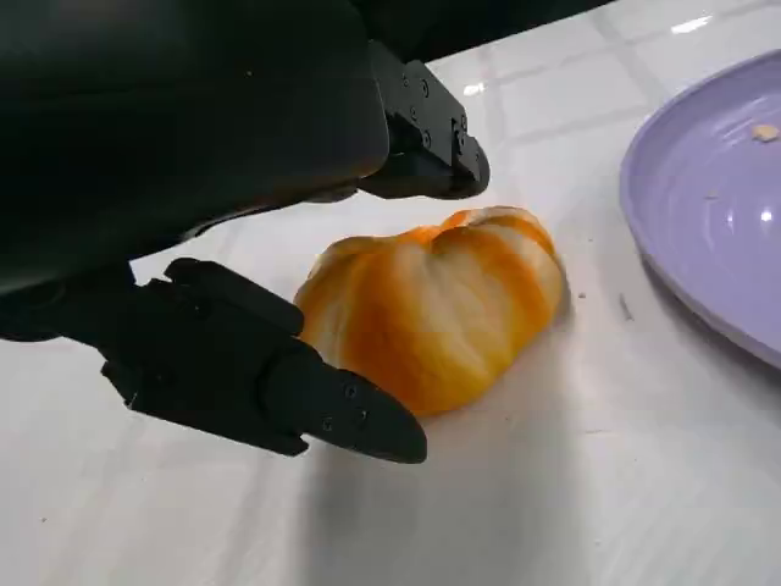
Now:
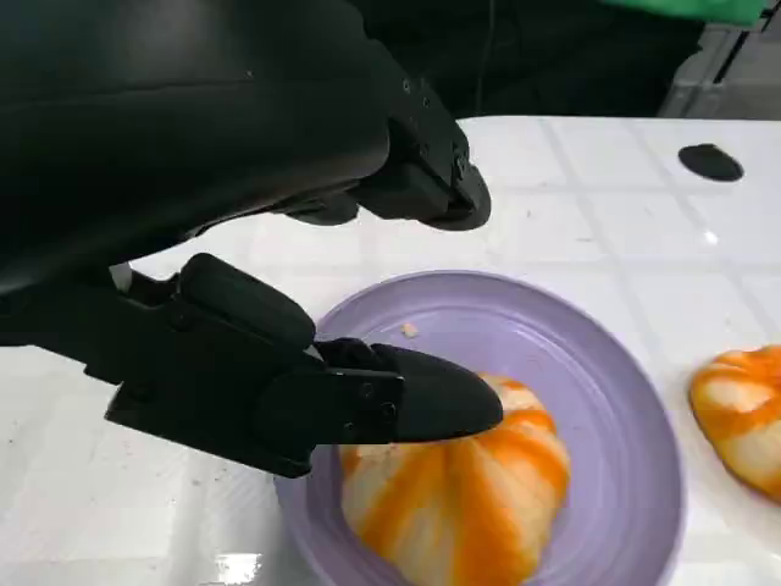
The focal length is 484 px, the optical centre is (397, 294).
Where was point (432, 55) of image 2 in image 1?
out of view
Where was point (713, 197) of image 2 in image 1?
out of view
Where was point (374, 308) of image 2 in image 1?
[724, 110]
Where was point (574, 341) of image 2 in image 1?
out of view
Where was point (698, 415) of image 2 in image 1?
out of view
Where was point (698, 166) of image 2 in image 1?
out of view
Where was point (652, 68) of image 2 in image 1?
out of view
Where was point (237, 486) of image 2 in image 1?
[602, 334]
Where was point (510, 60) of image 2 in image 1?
out of view
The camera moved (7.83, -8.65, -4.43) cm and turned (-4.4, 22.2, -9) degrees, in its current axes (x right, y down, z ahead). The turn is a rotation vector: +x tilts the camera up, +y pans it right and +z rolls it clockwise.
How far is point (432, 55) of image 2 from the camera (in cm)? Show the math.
In image 1: out of view, so can't triangulate
Depth ≈ 59.7 cm
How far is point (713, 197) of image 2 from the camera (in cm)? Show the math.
In image 1: out of view, so can't triangulate
Depth ≈ 41.7 cm
